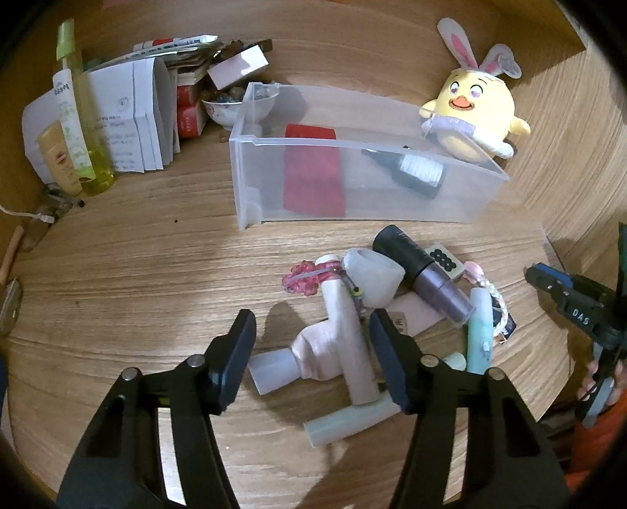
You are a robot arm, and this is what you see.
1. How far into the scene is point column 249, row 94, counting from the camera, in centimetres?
18.6 cm
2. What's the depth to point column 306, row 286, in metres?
0.156 m
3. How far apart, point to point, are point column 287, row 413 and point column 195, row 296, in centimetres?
9.4 cm
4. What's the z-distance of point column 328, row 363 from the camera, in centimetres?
11.7 cm
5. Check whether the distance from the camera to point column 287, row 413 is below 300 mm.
Yes
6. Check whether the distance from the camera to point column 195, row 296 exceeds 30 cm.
No
